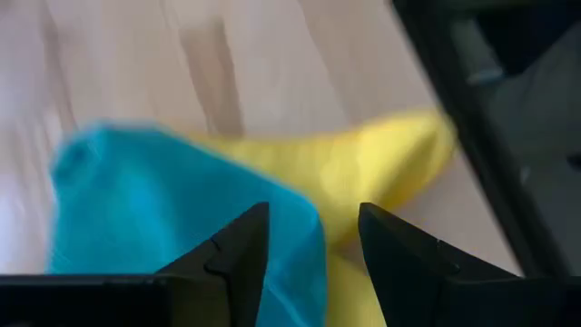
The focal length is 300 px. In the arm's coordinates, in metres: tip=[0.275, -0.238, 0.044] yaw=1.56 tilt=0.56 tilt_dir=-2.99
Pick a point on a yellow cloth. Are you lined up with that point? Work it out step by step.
Yellow cloth: pixel (363, 163)
Going straight down, the gripper lands at: (320, 218)
Gap right in the picture ≈ 0.021 m
Gap up in the picture ≈ 0.025 m
Picture right, in the arm's axes = (cos(yaw), sin(yaw)) = (cos(1.56), sin(1.56)) = (0.011, 1.000)
Picture up, in the arm's axes = (-sin(yaw), cos(yaw)) = (-1.000, 0.011)
Move = gap right × picture right + gap up × picture up = 0.021 × (0.011, 1.000) + 0.025 × (-1.000, 0.011) = (-0.025, 0.021) m
Goal = tip + move = (0.275, -0.238) + (-0.025, 0.021) = (0.250, -0.217) m
Distance to move = √((-0.025)² + 0.021²) = 0.033 m
Lined up (within 0.02 m)? 0.033 ≥ 0.02, so no
